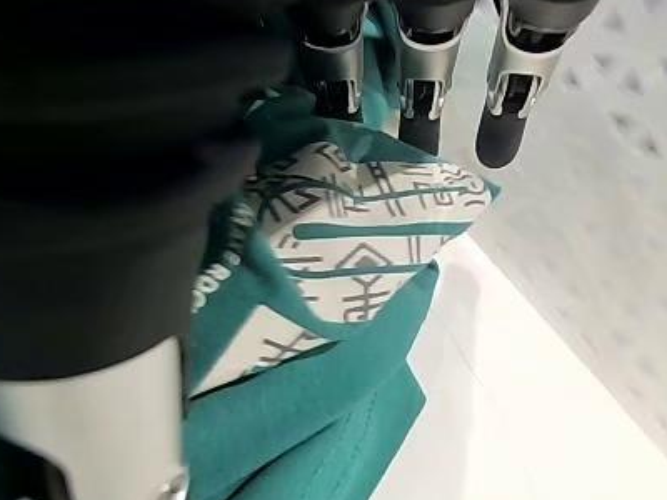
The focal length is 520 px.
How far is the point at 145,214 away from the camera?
0.178 feet

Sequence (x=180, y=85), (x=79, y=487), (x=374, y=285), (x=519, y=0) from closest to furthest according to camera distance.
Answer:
(x=180, y=85) → (x=79, y=487) → (x=519, y=0) → (x=374, y=285)

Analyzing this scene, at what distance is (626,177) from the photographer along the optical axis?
217mm

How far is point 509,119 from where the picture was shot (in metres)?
0.147

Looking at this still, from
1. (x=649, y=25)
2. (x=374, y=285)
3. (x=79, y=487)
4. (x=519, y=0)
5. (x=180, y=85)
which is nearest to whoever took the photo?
(x=180, y=85)

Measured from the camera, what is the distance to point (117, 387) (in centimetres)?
6.7

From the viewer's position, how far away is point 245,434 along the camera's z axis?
0.115 metres

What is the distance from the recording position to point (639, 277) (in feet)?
0.759

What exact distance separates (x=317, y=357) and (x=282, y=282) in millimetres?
31

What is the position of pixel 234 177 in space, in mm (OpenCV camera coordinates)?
(-11, -8, 63)

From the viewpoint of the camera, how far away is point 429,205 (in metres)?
0.126

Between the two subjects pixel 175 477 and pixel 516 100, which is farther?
pixel 516 100

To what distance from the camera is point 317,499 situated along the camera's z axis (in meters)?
0.125

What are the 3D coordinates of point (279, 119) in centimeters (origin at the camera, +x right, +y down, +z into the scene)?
(-1.2, -3.1, 12.7)

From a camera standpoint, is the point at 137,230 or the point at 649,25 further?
the point at 649,25

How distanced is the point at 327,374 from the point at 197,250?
73mm

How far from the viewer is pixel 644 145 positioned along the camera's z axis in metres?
0.205

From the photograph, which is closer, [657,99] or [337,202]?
[337,202]

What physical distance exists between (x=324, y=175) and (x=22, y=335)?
0.073m

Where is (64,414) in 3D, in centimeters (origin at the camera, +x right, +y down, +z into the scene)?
(-3.2, 2.0, 6.6)
